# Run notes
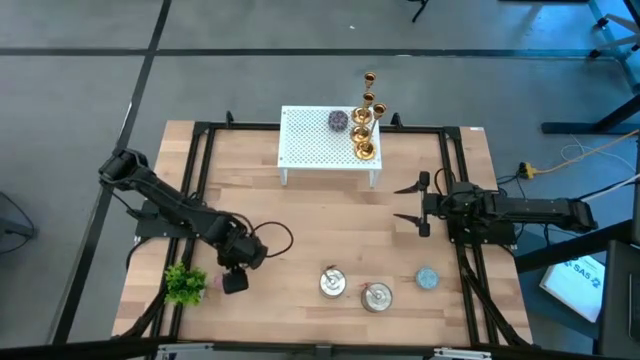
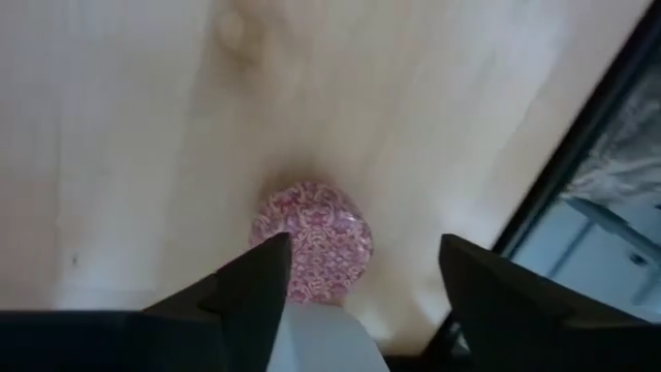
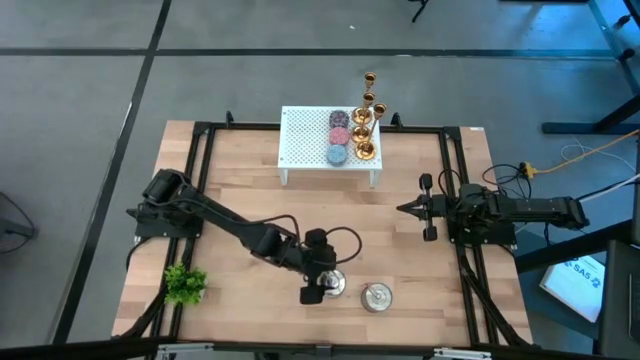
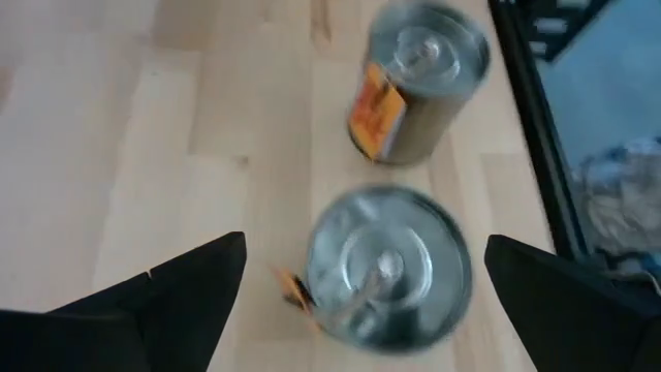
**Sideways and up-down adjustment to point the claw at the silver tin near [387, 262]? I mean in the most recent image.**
Right: 14 millimeters, then down: 27 millimeters

